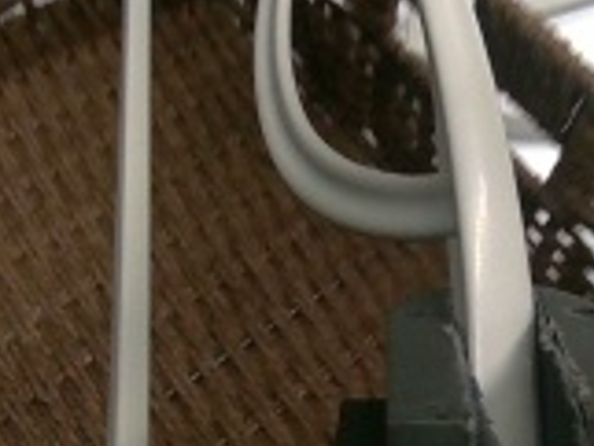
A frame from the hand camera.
Prompt: What's the z-distance of pixel x=186, y=178 from the camera, in cm? Round it.
Response: 33 centimeters

Prompt: What's the z-distance of pixel x=12, y=97 from the camera, in cm? Round it.
Response: 35 centimeters

Prompt: What's the z-distance of pixel x=496, y=245 from the camera, in cm? Round it.
Response: 10 centimeters

Prompt: What's the z-distance of pixel x=444, y=344 from the camera, in cm? Round it.
Response: 9 centimeters

Prompt: What's the z-distance of pixel x=42, y=259 from the camera, in cm? Round it.
Response: 31 centimeters

Prompt: What's the z-distance of pixel x=197, y=248 from the camera, in cm? Round it.
Response: 31 centimeters

